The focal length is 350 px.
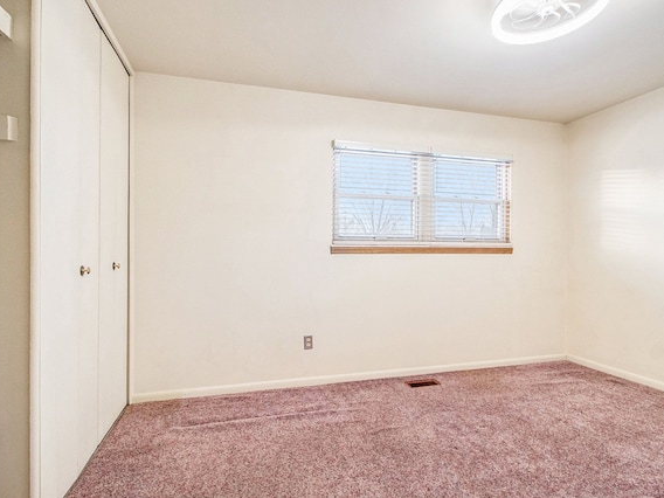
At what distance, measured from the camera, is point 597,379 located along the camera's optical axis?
116 inches

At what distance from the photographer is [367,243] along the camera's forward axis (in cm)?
302

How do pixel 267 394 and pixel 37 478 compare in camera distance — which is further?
pixel 267 394

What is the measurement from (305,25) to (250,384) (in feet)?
8.29

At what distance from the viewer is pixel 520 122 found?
3388 millimetres

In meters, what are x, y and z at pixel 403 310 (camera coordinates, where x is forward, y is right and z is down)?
(3.10, 0.65, 0.55)

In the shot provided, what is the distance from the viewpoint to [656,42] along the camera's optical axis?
6.78 ft

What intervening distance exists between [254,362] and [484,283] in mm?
2222

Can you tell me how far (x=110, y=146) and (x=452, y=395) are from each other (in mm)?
2936

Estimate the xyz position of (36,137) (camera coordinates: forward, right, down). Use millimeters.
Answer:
(1394, -1143, -433)

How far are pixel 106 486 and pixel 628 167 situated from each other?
4.29 meters

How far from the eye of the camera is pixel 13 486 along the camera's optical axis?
4.46 ft

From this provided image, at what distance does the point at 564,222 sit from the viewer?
3.51m

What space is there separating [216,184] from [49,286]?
143 cm

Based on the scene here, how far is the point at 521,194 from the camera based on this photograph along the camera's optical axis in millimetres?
3387

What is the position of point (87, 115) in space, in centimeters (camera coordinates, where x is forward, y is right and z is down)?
(186, -127, -70)

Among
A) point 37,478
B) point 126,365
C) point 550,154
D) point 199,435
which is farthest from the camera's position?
point 550,154

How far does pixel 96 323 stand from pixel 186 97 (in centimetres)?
172

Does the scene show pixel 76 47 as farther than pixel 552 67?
No

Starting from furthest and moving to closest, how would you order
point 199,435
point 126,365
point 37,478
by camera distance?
1. point 126,365
2. point 199,435
3. point 37,478

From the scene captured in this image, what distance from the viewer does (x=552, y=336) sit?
347cm

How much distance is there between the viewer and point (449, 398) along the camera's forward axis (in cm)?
260

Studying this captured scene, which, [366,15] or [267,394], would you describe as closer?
[366,15]
